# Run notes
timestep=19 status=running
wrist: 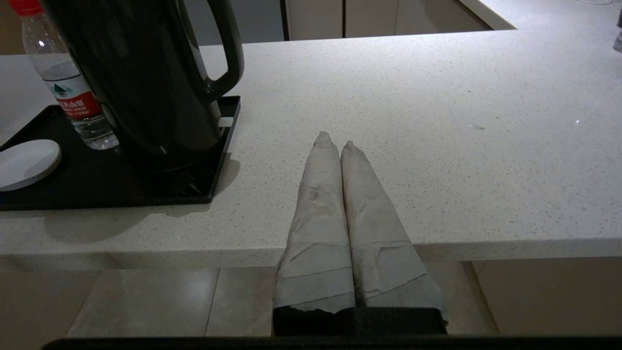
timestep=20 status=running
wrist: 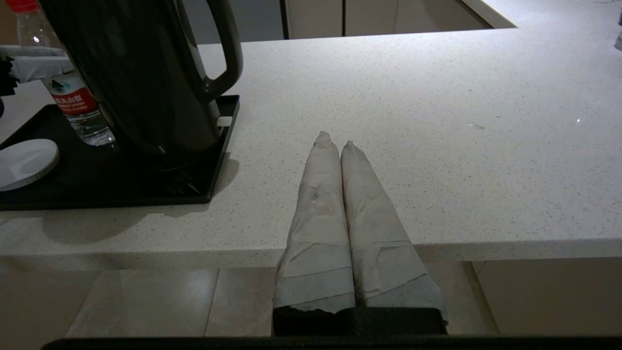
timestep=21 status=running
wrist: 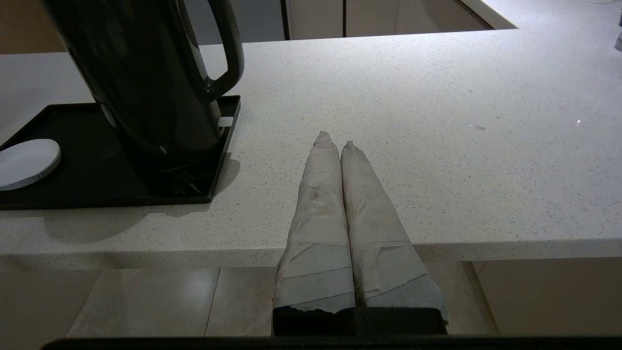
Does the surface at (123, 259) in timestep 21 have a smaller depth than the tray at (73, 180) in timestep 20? yes
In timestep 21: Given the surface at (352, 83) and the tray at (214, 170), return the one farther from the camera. the surface at (352, 83)
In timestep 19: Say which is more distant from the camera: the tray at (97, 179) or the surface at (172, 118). the tray at (97, 179)
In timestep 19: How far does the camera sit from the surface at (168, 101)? 0.350 m
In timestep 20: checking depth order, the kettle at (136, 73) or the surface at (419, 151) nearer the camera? the kettle at (136, 73)
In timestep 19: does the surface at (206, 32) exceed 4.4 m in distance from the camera no
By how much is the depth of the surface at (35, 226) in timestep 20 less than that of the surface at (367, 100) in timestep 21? 0.148 m
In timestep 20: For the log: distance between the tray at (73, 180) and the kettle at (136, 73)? 0.207 m
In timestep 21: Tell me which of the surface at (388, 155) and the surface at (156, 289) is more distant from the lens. the surface at (156, 289)
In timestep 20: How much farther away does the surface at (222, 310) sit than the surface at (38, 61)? 0.757 m
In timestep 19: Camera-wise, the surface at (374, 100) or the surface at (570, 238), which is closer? the surface at (570, 238)
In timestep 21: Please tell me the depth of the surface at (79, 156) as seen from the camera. 0.458 m
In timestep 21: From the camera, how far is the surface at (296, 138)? 0.452 m
